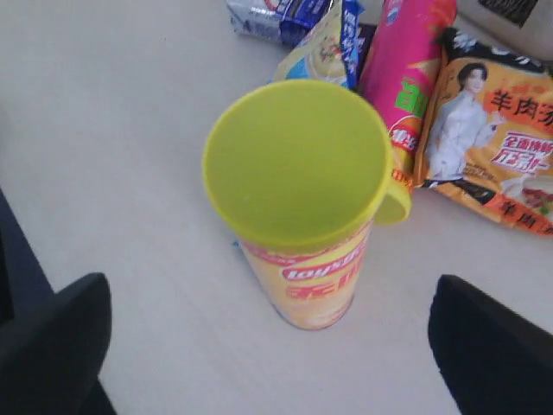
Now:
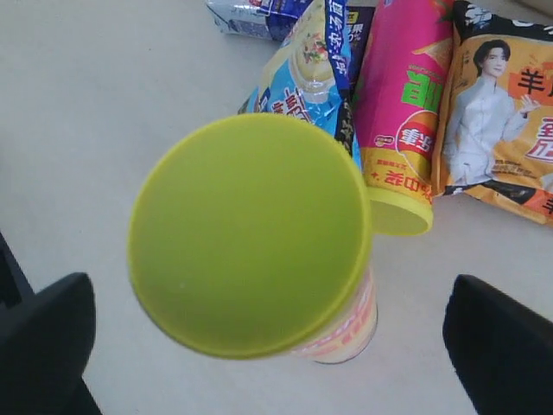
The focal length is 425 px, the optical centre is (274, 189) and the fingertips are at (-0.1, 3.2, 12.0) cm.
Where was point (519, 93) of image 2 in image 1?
[491, 109]
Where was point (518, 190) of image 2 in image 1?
[481, 191]
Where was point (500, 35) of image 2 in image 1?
[481, 60]
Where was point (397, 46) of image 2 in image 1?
[395, 59]
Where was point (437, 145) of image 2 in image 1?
[420, 145]
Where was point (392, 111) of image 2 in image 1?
[387, 113]
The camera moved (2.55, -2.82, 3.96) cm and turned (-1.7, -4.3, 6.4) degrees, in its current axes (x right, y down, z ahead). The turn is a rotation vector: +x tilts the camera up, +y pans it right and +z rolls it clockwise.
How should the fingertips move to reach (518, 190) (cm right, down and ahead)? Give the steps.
Same point in image 1: (481, 191)
Lens distortion: small
With the camera's turn undone = (481, 191) rotated by (1.7, 4.3, -6.4) degrees = (520, 152)
Disparity in y = 152 − 190 = -38 px
Pixels from centre = 152 − 189 = -37 px
Depth = (focal length × move down − pixels from centre × move ahead) / disparity = (425 × (-2.82) − (-37) × 3.96) / (-38) = (-1198.5 − (-146.52)) / (-38) = -1051.98 / (-38) = 27.7 cm
Right of the camera ≈ 15.7 cm
Down from the camera ≈ 0.1 cm
From the fingertips = (right, down, depth) − fingertips = (15.7, 0.1, 27.7) − (-0.1, 3.2, 12.0) = (15.8, -3.1, 15.7) cm
Between the fingers? no
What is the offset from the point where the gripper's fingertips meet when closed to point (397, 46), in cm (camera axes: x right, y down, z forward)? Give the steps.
Same point in image 1: (395, 59)
Lens distortion: small
With the camera's turn undone = (395, 59) rotated by (1.7, 4.3, -6.4) degrees = (415, 27)
Disparity in y = 27 − 46 = -19 px
Pixels from centre = 27 − 189 = -162 px
Depth = (focal length × move down − pixels from centre × move ahead) / disparity = (425 × (-2.82) − (-162) × 3.96) / (-19) = (-1198.5 − (-641.52)) / (-19) = -556.98 / (-19) = 29.3 cm
Right of the camera = (x − centre x) × depth / focal length = (397 − 274) × 29.3 / 425 = 8.5 cm
Down from the camera = (y − centre y) × depth / focal length = (46 − 189) × 29.3 / 425 = -9.9 cm
From the fingertips = (right, down, depth) − fingertips = (8.5, -9.9, 29.3) − (-0.1, 3.2, 12.0) = (8.6, -13.1, 17.3) cm
Between the fingers? no
